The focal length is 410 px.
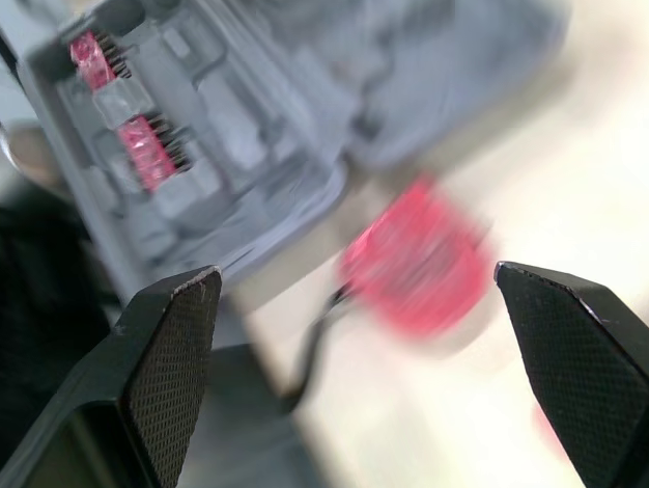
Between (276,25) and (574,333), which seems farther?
(276,25)

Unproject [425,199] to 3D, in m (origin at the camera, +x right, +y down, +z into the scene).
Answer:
(0.046, -0.020, 0.184)

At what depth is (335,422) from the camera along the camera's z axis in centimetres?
17.9

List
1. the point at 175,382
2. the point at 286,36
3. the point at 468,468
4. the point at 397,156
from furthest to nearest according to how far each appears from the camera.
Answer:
the point at 286,36 → the point at 397,156 → the point at 468,468 → the point at 175,382

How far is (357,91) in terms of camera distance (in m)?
0.212

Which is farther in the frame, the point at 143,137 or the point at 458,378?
the point at 143,137

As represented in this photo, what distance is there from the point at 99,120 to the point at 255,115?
0.098m

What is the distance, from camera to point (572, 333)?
7.3 cm

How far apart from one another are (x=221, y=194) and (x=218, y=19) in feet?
0.357

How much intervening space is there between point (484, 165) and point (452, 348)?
0.089 metres

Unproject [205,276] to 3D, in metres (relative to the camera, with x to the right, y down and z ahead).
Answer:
(-0.027, 0.007, 0.094)

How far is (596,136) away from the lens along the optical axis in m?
0.193

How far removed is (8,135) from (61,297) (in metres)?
0.148

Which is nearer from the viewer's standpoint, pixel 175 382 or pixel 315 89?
pixel 175 382

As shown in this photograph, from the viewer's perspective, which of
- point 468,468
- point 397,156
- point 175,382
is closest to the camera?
point 175,382

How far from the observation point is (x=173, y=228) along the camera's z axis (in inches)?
8.03

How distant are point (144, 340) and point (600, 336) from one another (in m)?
0.073

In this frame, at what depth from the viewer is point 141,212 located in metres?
0.208

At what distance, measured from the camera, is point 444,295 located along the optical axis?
17.6 cm

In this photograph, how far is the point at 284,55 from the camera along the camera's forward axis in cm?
22.2

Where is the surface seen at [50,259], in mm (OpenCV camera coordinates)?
(-221, 12, 326)

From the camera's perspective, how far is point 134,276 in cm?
19.4

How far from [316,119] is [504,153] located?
0.306 feet
